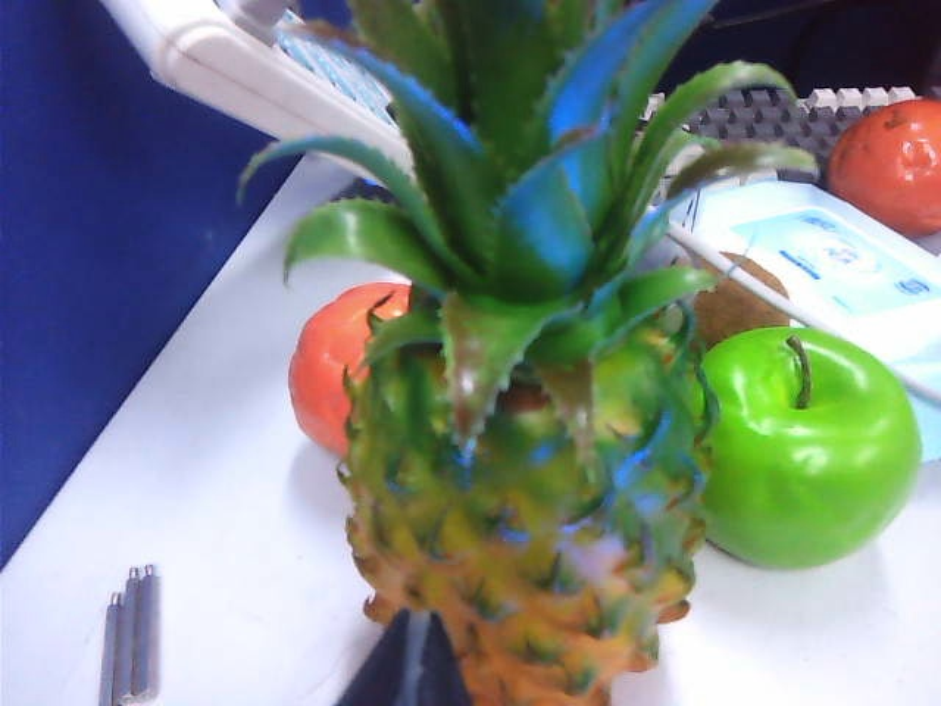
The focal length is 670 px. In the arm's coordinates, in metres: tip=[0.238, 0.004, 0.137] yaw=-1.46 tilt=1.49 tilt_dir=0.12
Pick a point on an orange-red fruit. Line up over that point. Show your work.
Orange-red fruit: at (327, 368)
Where the gripper would land: below the image
Gap right in the image ≈ -0.053 m
Gap up in the image ≈ 0.145 m
Image right, in the arm's axes = (cos(yaw), sin(yaw)) = (cos(-1.46), sin(-1.46)) = (0.111, -0.994)
Image up, in the arm's axes = (-sin(yaw), cos(yaw)) = (0.994, 0.111)
Move = gap right * image right + gap up * image up = -0.053 * (0.111, -0.994) + 0.145 * (0.994, 0.111) = (0.138, 0.069) m
Target = tip + move = (0.238, 0.004) + (0.138, 0.069) = (0.376, 0.073) m
Length of the move = sqrt(0.138^2 + 0.069^2) = 0.154 m
Lined up already (within 0.02 m)? 0.154 >= 0.02, so no
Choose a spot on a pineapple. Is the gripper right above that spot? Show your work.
Pineapple: at (515, 441)
Where the gripper would land: below the image
Gap right in the image ≈ 0.016 m
Gap up in the image ≈ 0.042 m
Image right, in the arm's axes = (cos(yaw), sin(yaw)) = (cos(-1.46), sin(-1.46)) = (0.111, -0.994)
Image up, in the arm's axes = (-sin(yaw), cos(yaw)) = (0.994, 0.111)
Move = gap right * image right + gap up * image up = 0.016 * (0.111, -0.994) + 0.042 * (0.994, 0.111) = (0.044, -0.011) m
Target = tip + move = (0.238, 0.004) + (0.044, -0.011) = (0.282, -0.007) m
Length of the move = sqrt(0.044^2 + (-0.011)^2) = 0.045 m
Lined up (within 0.02 m)? 0.045 >= 0.02, so no
